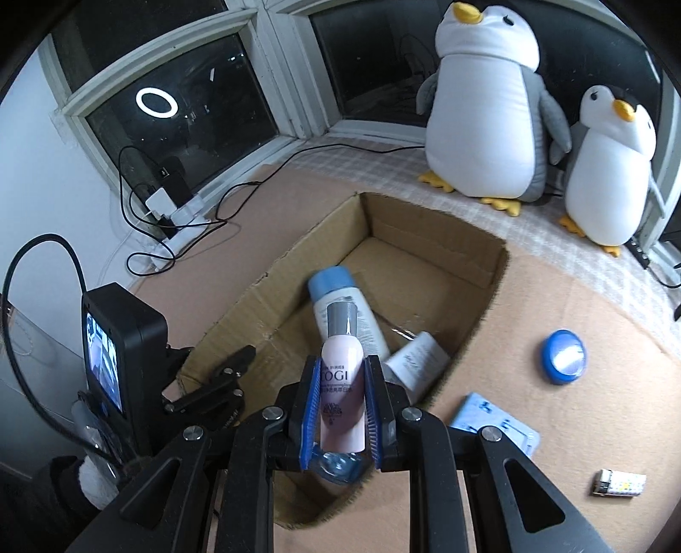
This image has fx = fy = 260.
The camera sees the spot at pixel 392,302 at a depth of 24.6 cm.
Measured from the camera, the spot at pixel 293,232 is 35.1 cm away.
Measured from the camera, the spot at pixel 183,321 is 31.2 cm away.
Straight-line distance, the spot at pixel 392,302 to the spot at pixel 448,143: 21.9 cm.
